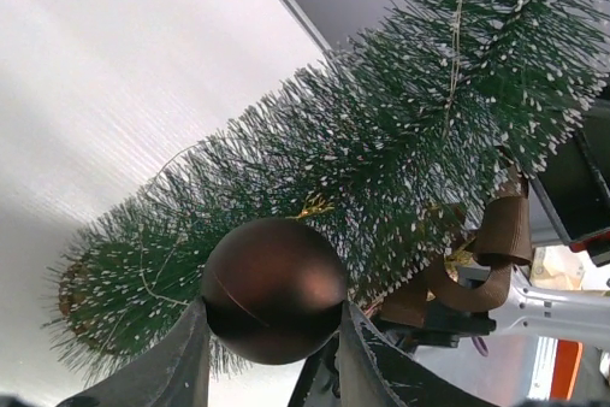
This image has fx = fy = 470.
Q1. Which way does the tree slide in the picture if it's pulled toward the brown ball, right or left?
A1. Left

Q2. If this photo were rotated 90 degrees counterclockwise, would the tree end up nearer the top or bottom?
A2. Top

